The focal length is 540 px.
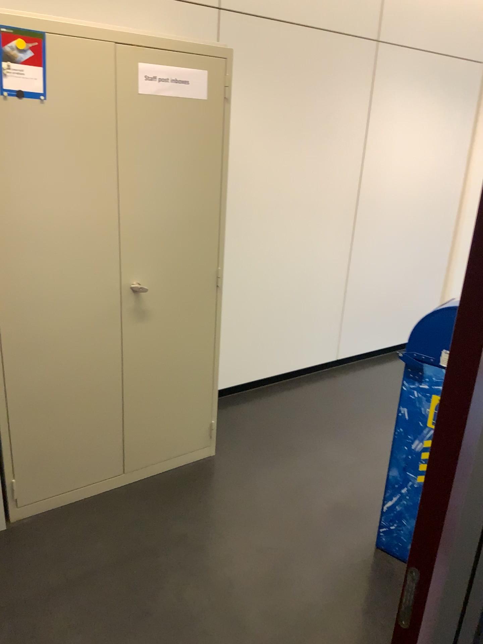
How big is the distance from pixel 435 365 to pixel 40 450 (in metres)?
1.59

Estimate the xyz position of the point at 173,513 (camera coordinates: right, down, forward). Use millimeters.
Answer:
(-290, 858, 2322)

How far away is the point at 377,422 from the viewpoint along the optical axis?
10.5 ft

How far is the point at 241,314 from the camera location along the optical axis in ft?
10.6

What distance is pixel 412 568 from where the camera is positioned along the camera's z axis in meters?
1.03

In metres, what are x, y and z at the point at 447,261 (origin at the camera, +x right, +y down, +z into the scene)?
(1.64, -0.42, 4.24)

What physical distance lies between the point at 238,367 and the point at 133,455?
3.40 ft

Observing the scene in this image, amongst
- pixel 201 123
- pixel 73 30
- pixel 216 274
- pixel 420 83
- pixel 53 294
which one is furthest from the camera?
pixel 420 83

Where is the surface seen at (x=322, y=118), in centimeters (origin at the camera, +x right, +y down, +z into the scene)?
(47, -115, 313)

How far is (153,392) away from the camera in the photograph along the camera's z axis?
2430 mm

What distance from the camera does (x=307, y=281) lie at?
3.46 metres

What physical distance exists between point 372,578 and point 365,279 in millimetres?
2172

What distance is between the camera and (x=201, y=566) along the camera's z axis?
2.05 meters

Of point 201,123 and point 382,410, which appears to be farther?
point 382,410

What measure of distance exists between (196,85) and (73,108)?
19.6 inches

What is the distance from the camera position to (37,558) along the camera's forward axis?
205 centimetres

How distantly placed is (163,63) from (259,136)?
102 centimetres

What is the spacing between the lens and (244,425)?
10.1 feet

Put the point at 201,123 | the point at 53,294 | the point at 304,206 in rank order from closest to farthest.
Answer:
the point at 53,294 → the point at 201,123 → the point at 304,206

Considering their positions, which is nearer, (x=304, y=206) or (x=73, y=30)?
(x=73, y=30)

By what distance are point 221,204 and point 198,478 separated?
4.23 feet

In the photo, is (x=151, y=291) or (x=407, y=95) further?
(x=407, y=95)

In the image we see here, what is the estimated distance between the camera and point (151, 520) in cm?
227
